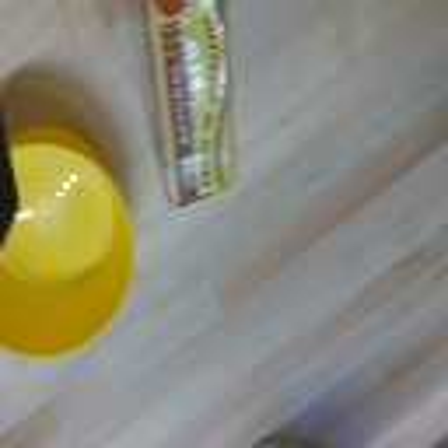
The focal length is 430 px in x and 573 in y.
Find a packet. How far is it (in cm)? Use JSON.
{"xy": [190, 61], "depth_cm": 19.8}
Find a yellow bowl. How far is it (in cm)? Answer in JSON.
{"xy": [43, 316], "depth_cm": 33.0}
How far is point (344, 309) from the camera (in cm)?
46.2
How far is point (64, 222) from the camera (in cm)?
33.3
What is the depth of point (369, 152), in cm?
39.5
